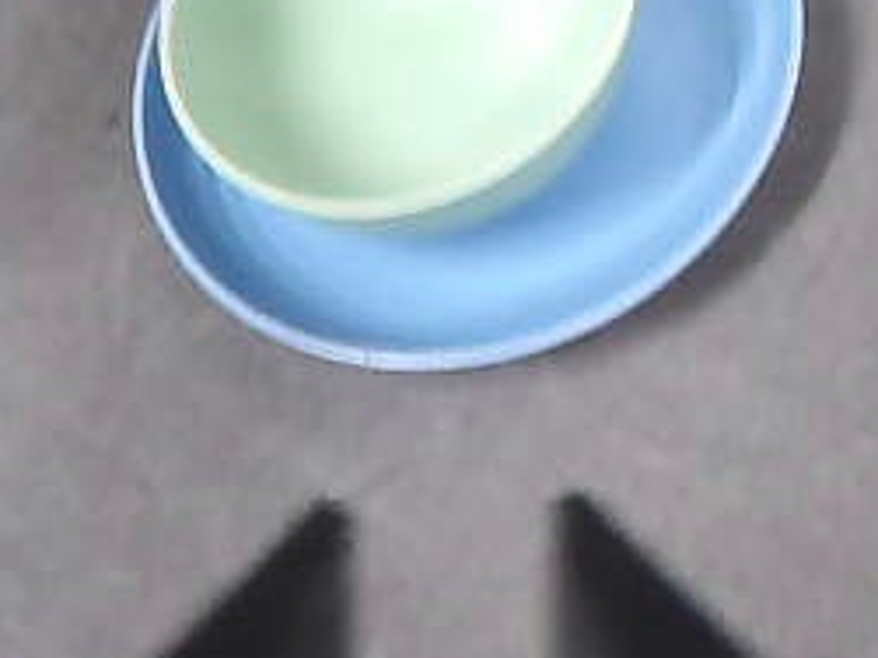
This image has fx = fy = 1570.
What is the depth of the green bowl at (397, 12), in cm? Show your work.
Real span: about 13.5 cm
Edge pixels: (162, 7), (634, 7)
Apparent span = 634 - 162 = 472 px
Distance = focal length * real span / apparent span = 1570 * 13.5 / 472 = 44.9 cm
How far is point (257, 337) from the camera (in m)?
0.456
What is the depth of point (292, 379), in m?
0.448
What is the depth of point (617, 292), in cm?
42.1
